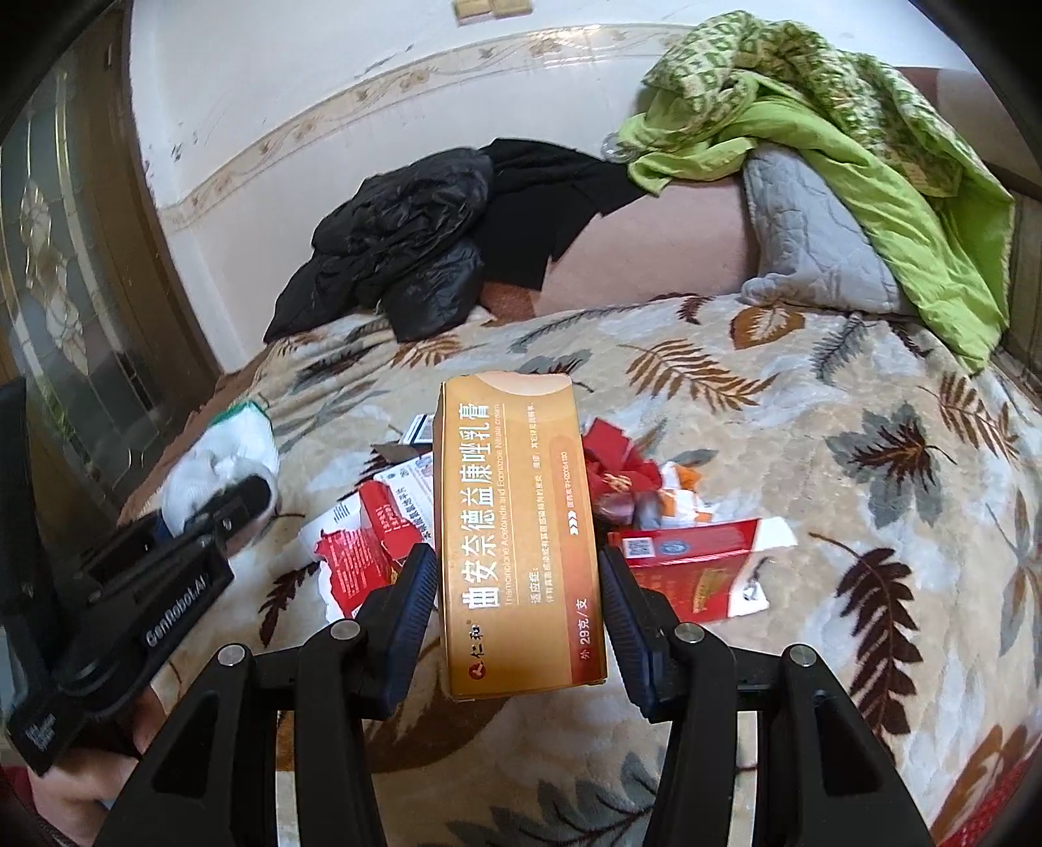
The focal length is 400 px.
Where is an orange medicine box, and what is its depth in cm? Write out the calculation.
Location: (512, 495)
Edge pixels: (437, 540), (592, 524)
Size in pixels = sqrt((592 - 437)^2 + (540 - 524)^2) = 156 px
Real size ≈ 4.4 cm
Depth = focal length * real size / size in pixels = 400 * 4.4 / 156 = 11.3 cm
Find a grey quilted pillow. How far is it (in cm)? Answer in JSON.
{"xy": [819, 260], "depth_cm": 38.0}
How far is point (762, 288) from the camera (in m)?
0.458
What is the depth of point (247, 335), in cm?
100.5
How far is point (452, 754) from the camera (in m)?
0.148
